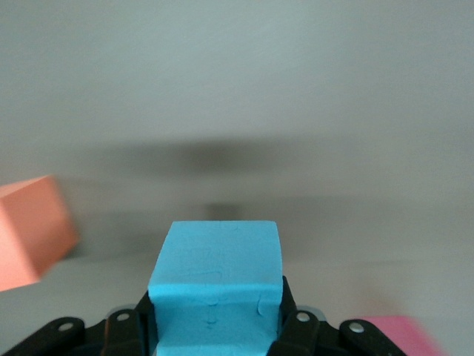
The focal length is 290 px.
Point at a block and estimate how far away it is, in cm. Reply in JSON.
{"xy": [216, 285], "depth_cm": 12.1}
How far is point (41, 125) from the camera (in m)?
0.221
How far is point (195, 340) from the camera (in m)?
0.125
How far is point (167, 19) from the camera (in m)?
0.206
